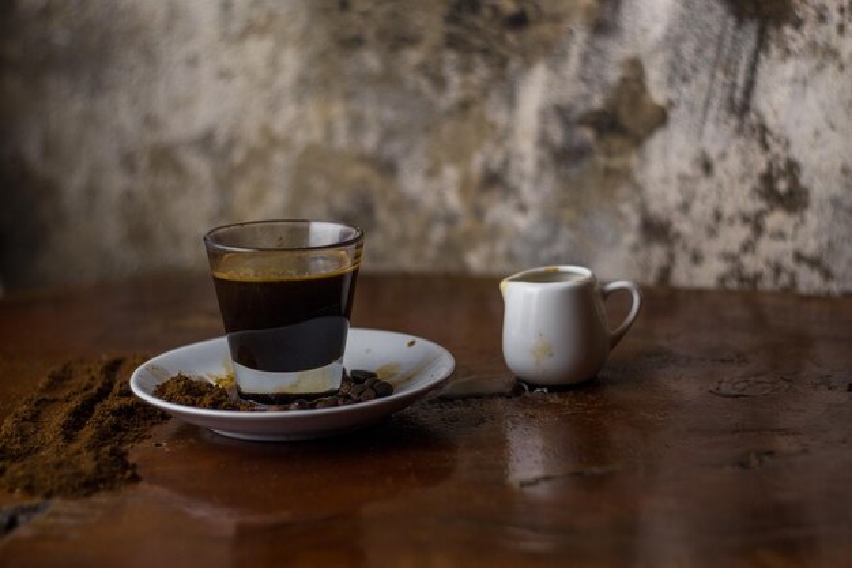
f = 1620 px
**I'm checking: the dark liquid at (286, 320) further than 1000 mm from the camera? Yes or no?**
no

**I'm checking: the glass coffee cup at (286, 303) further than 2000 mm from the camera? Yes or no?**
no

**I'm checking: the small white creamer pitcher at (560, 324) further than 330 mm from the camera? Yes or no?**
yes

